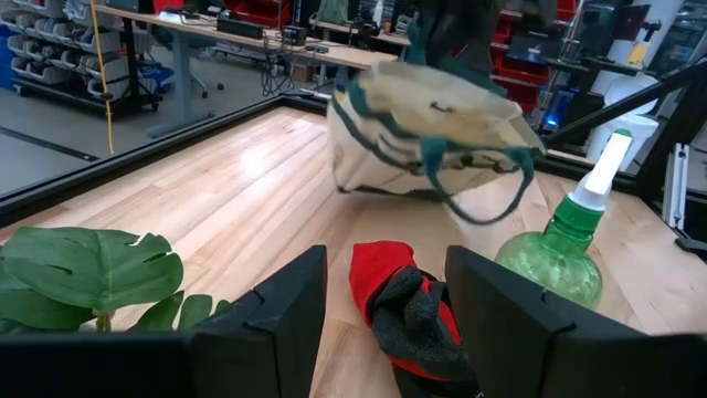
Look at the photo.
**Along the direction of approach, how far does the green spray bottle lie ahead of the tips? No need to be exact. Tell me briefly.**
Roughly 0.16m.

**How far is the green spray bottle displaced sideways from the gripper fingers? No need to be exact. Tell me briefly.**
0.14m right.

